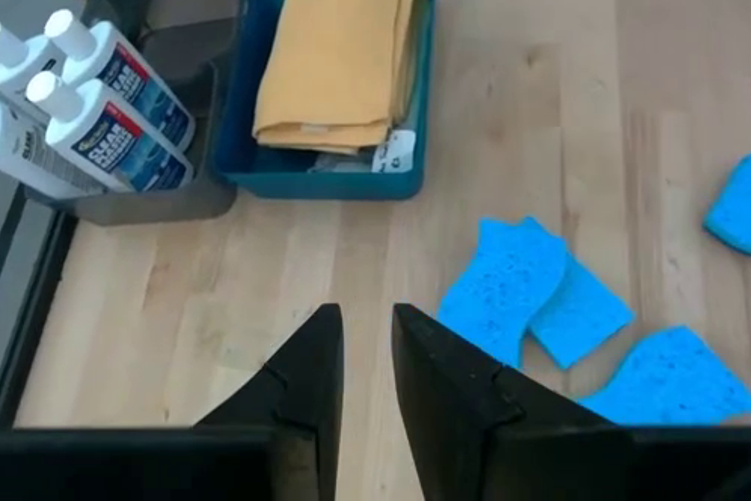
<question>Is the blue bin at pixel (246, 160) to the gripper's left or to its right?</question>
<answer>Left.</answer>
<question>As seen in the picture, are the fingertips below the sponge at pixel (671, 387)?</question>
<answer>No.</answer>
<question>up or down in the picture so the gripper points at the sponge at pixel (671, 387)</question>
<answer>Down.</answer>
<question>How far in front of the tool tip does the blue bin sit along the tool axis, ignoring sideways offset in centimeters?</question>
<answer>37.2 centimeters.</answer>
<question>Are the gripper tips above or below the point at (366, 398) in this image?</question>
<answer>Above.</answer>
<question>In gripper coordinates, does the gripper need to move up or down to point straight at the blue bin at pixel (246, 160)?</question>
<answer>Down.</answer>
